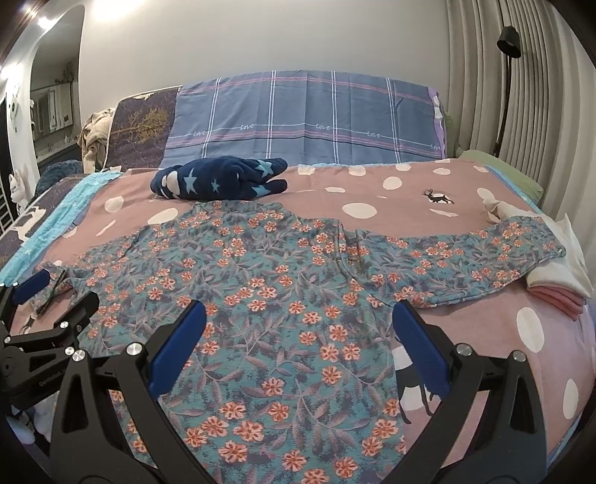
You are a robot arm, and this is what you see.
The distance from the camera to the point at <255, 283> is 279mm.
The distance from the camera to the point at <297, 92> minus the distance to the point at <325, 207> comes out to 535mm.
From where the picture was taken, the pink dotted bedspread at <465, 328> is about 198mm away.
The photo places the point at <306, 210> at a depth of 429mm.
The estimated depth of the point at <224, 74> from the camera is 1004mm.
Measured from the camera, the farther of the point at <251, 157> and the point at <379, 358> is the point at <251, 157>.
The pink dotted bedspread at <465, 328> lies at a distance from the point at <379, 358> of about 122mm.
